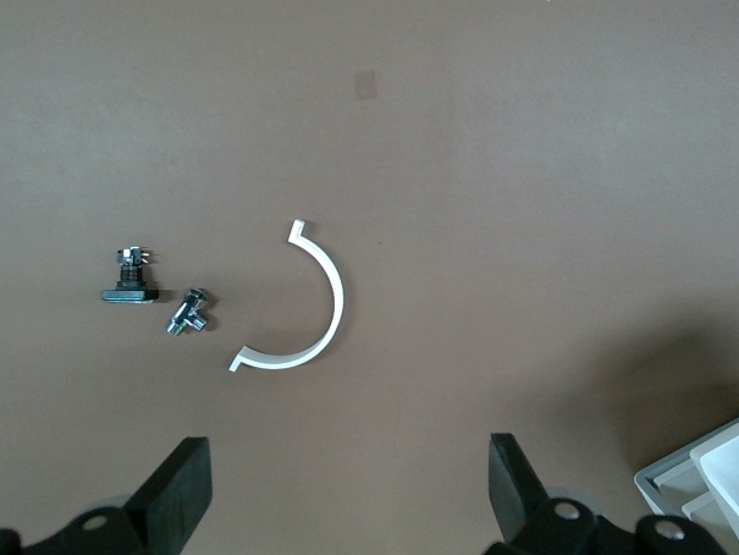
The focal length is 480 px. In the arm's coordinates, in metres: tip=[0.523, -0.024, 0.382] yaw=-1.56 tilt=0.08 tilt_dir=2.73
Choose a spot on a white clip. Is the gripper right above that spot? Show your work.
White clip: pixel (249, 356)
Going straight down, the gripper lands at: (384, 267)
Offset right in the picture ≈ -0.161 m
Offset up in the picture ≈ -0.101 m
Picture right, in the arm's axes = (cos(yaw), sin(yaw)) = (cos(-1.56), sin(-1.56)) = (0.011, -1.000)
Picture up, in the arm's axes = (-sin(yaw), cos(yaw)) = (1.000, 0.011)
Move = offset right * picture right + offset up * picture up = -0.161 * (0.011, -1.000) + (-0.101) * (1.000, 0.011) = (-0.103, 0.160) m
Goal = tip + move = (0.523, -0.024) + (-0.103, 0.160) = (0.420, 0.136) m
Distance to move = sqrt((-0.103)^2 + 0.160^2) = 0.190 m
Lined up (within 0.02 m)? 0.190 >= 0.02, so no
